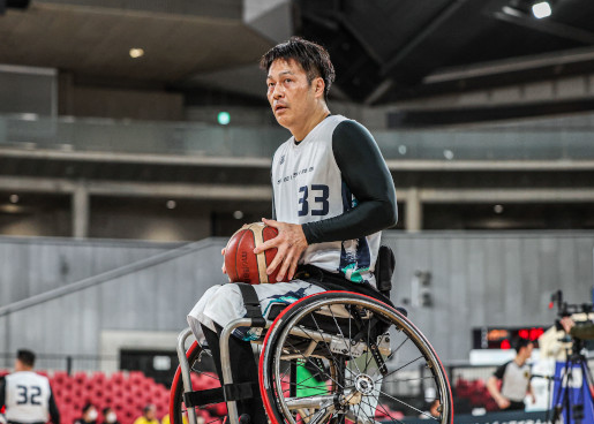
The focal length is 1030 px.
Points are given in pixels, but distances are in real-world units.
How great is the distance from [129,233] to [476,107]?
11505 millimetres

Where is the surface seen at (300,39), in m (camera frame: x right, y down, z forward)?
(0.01, -0.59, 3.53)

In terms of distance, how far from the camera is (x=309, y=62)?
3.46 meters

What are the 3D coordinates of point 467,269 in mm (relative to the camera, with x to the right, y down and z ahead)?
(4202, 1406, 25416)

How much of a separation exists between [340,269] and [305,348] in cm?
29

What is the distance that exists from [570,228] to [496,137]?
5377 mm

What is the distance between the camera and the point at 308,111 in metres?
3.46

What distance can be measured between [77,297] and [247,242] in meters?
20.7

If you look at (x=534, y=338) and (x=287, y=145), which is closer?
(x=287, y=145)

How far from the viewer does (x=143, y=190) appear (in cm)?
2837

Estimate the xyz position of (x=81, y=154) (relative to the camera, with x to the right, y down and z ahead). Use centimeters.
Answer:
(-558, -148, 2671)

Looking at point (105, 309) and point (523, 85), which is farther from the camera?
point (523, 85)

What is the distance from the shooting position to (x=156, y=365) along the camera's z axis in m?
21.6

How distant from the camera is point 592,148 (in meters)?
27.4

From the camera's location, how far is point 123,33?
91.3 feet

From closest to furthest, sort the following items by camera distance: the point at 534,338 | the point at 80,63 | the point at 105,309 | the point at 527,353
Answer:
the point at 527,353 < the point at 534,338 < the point at 105,309 < the point at 80,63

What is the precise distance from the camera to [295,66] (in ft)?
11.3

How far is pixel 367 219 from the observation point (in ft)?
10.4

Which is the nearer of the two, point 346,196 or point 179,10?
point 346,196

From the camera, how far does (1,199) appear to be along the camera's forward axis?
95.7 feet

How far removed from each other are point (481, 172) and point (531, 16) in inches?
172

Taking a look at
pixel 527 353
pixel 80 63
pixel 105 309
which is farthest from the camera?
pixel 80 63

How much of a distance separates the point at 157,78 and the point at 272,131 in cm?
630
